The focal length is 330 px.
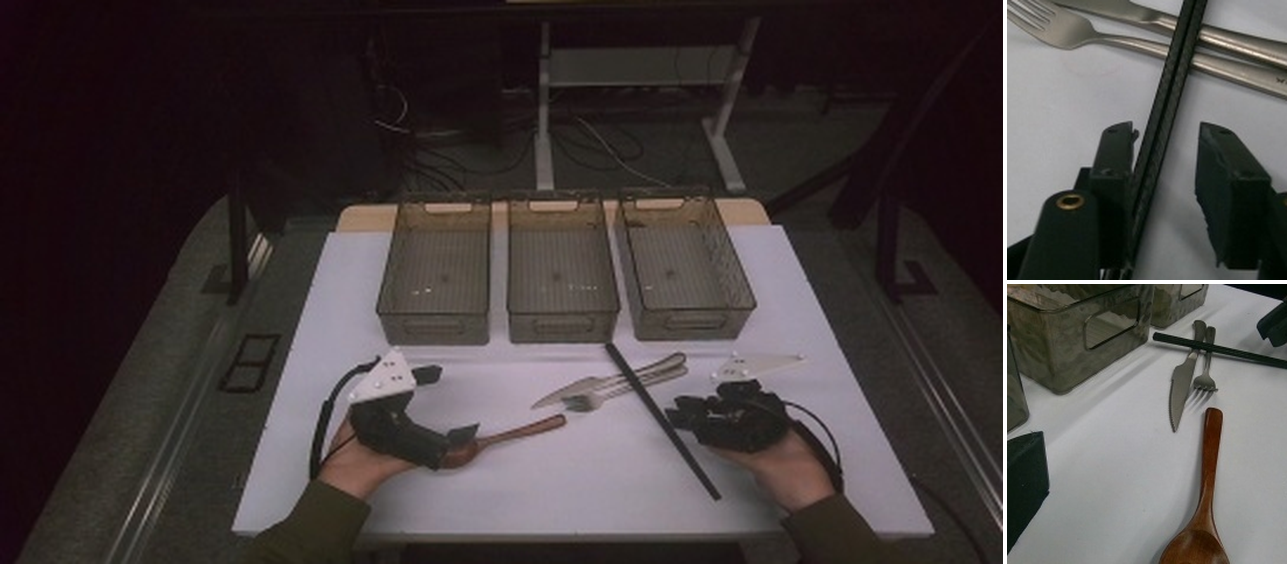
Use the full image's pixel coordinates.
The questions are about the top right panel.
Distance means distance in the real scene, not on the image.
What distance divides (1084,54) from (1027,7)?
52 millimetres

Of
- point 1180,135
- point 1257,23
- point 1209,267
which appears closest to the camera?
point 1209,267

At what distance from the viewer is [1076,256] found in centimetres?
5.7

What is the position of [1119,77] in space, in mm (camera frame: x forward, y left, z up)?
(159, 13, 30)

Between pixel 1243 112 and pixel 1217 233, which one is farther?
pixel 1243 112

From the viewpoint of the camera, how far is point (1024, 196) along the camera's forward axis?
139mm

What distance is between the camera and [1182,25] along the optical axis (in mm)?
157

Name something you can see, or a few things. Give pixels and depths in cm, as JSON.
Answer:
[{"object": "steel fork", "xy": [1059, 25], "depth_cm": 17.4}, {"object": "chopsticks", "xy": [1183, 55], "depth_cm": 15.1}]

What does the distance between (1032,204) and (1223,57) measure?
0.358 feet

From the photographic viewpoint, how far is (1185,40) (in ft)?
0.506

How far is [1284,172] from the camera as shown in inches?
5.18

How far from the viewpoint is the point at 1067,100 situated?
157 mm

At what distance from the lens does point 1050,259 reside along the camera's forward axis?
5.6 centimetres

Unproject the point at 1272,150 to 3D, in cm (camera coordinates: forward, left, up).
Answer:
(13.6, -5.0, -0.4)

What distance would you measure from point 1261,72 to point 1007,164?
0.120 meters

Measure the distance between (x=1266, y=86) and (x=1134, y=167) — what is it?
0.222 feet

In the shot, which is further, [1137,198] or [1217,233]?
[1137,198]

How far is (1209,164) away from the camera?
0.287 feet
